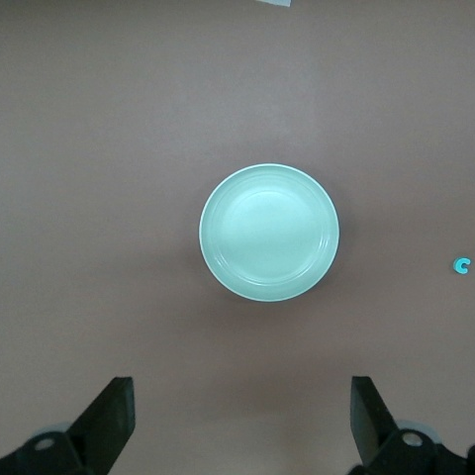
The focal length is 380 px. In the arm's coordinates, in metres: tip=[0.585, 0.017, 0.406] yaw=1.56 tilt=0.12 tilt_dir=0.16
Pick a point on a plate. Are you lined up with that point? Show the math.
Plate: pixel (269, 223)
Spot straight below the gripper: (254, 227)
Offset right in the image: about 0.023 m
Offset up in the image: about 0.005 m
Image right, in the arm's axes = (cos(yaw), sin(yaw)) = (cos(1.56), sin(1.56)) = (0.011, 1.000)
Image up, in the arm's axes = (-sin(yaw), cos(yaw)) = (-1.000, 0.011)
Move = offset right * image right + offset up * image up = 0.023 * (0.011, 1.000) + 0.005 * (-1.000, 0.011) = (-0.005, 0.023) m
New position = tip + move = (0.585, 0.017) + (-0.005, 0.023) = (0.580, 0.040) m
Distance to move = sqrt((-0.005)^2 + 0.023^2) = 0.024 m
Lined up (within 0.02 m)? 0.024 >= 0.02, so no
